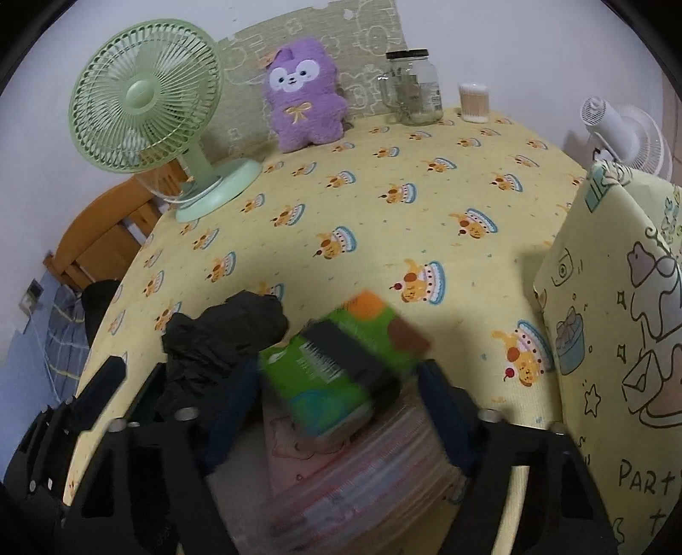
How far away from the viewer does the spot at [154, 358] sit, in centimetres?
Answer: 19.2 centimeters
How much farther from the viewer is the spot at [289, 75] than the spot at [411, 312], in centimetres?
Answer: 16.4 centimeters
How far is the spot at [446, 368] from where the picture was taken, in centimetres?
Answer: 13.0 centimeters
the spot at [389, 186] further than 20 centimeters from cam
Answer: yes
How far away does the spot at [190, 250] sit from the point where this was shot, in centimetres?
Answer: 29.0 centimeters
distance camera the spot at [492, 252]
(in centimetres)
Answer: 16.7 centimeters
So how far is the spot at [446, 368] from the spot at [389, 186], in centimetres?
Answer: 19.6 centimeters
